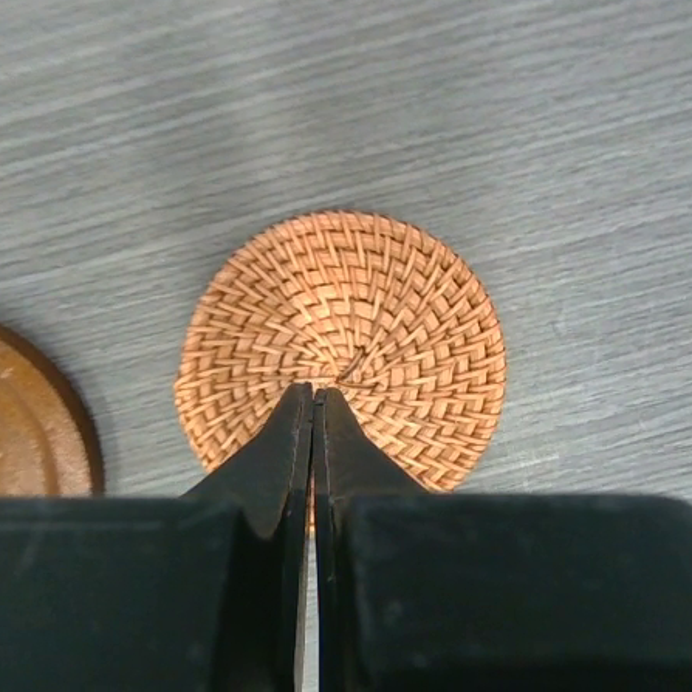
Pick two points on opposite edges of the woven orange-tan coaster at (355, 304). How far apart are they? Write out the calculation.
True span ≈ 9.4 cm
Edges: (187, 332), (505, 361)
Span in pixels = sqrt((505 - 187)^2 + (361 - 332)^2) = 319 px
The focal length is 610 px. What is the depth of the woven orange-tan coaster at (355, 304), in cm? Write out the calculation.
Depth = focal length * true span / span in pixels = 610 * 9.4 / 319 = 18.0 cm
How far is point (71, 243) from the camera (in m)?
0.18
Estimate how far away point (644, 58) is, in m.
0.17
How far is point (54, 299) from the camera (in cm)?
18.5
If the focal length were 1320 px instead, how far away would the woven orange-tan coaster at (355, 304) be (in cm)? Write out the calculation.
Depth = focal length * true span / span in pixels = 1320 * 9.4 / 319 = 38.9 cm
